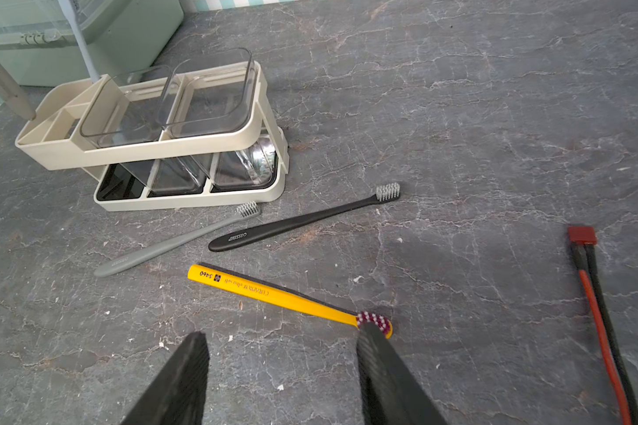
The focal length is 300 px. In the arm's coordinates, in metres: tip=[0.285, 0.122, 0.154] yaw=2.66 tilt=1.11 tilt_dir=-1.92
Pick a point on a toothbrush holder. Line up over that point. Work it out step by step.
Toothbrush holder: pixel (154, 151)
Where the gripper would land: (331, 388)
Offset right in the image: about -0.124 m
Offset up in the image: about 0.154 m
Image right, in the arm's axes = (cos(yaw), sin(yaw)) = (cos(2.66), sin(2.66)) = (-0.886, 0.463)
Image up, in the arm's axes = (-sin(yaw), cos(yaw)) = (-0.463, -0.886)
Move = offset right * image right + offset up * image up = -0.124 * (-0.886, 0.463) + 0.154 * (-0.463, -0.886) = (0.039, -0.194) m
Target = tip + move = (0.285, 0.122) + (0.039, -0.194) = (0.324, -0.072) m
Length of the move = sqrt(0.039^2 + (-0.194)^2) = 0.198 m
Lined up already (within 0.02 m)? 0.198 >= 0.02, so no
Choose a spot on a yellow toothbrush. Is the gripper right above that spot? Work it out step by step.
Yellow toothbrush: pixel (264, 294)
Where the gripper would land: (331, 388)
Offset right in the image: about -0.050 m
Offset up in the image: about 0.063 m
Image right, in the arm's axes = (cos(yaw), sin(yaw)) = (cos(2.66), sin(2.66)) = (-0.886, 0.463)
Image up, in the arm's axes = (-sin(yaw), cos(yaw)) = (-0.463, -0.886)
Move = offset right * image right + offset up * image up = -0.050 * (-0.886, 0.463) + 0.063 * (-0.463, -0.886) = (0.015, -0.079) m
Target = tip + move = (0.285, 0.122) + (0.015, -0.079) = (0.300, 0.043) m
Length of the move = sqrt(0.015^2 + (-0.079)^2) = 0.080 m
Lined up (within 0.02 m)? 0.080 >= 0.02, so no
